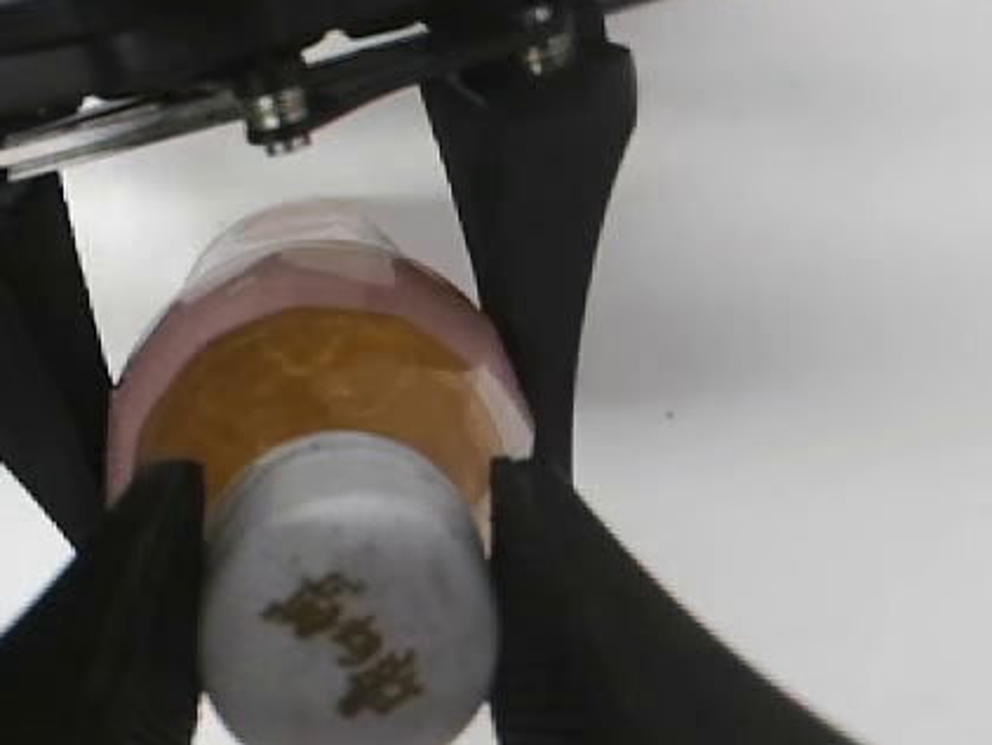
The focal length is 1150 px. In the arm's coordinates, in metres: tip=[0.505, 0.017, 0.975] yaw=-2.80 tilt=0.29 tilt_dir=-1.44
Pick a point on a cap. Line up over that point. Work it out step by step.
Cap: at (346, 642)
Spot straight below the gripper: (351, 550)
Error right in the picture ~ -0.001 m
Error up in the picture ~ -0.004 m
Picture right, in the arm's axes = (cos(yaw), sin(yaw)) = (cos(-2.80), sin(-2.80)) = (-0.942, -0.335)
Picture up, in the arm's axes = (-sin(yaw), cos(yaw)) = (0.335, -0.942)
Move = error right * picture right + error up * picture up = -0.001 * (-0.942, -0.335) + (-0.004) * (0.335, -0.942) = (0.000, 0.004) m
Goal = tip + move = (0.505, 0.017) + (0.000, 0.004) = (0.505, 0.021) m
Distance to move = sqrt(0.000**2 + 0.004**2) = 0.004 m
Lined up already (within 0.02 m)? 0.004 < 0.02, so yes
